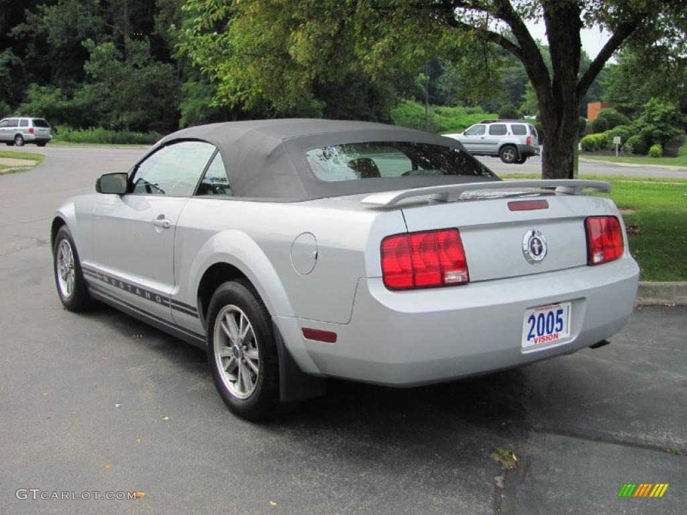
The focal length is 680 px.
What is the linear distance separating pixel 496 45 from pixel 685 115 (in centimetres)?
4196

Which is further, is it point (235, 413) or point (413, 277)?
point (235, 413)

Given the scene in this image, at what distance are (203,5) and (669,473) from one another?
8872 millimetres

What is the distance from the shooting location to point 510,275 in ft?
10.6

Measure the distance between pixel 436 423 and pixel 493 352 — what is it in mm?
738

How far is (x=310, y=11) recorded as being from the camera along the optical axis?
7.47 metres

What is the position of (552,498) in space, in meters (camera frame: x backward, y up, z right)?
(-2.89, -1.02, 0.88)

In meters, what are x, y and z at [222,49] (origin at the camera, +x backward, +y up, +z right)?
(-10.76, 3.28, -1.90)

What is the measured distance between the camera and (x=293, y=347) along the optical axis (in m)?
3.31

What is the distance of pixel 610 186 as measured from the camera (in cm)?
386

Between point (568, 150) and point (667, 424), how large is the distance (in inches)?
219

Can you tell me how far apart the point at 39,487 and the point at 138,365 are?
5.22 feet

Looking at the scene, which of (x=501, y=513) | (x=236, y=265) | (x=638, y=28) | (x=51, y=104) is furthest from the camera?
(x=51, y=104)

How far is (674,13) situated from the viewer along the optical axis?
24.5ft

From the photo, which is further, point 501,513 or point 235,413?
point 235,413

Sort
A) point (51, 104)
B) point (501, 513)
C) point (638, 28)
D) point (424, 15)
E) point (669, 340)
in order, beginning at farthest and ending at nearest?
point (51, 104) > point (638, 28) > point (424, 15) > point (669, 340) > point (501, 513)

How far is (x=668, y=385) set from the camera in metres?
4.18

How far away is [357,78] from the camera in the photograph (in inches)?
1930

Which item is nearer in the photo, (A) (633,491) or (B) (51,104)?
(A) (633,491)

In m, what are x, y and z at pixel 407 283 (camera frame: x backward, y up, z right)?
(-3.01, -0.11, 0.28)

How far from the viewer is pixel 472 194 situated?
346 centimetres

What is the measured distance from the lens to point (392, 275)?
2.99m

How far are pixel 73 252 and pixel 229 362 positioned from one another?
2.54 m
